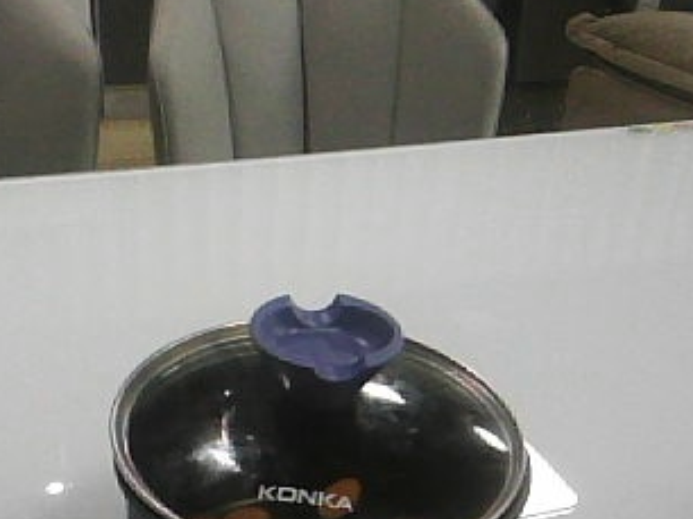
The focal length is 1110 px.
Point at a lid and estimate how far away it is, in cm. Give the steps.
Location: (295, 436)
Opposite edges: (114, 439), (512, 421)
Apparent span = √((512 − 114)² + (439 − 421)²) = 398 px
Real span ≈ 16.8 cm
Depth = focal length × real span / apparent span = 1110 × 16.8 / 398 = 46.9 cm
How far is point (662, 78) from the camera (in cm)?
183.5
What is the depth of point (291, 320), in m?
0.44
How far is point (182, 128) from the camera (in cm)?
135.5
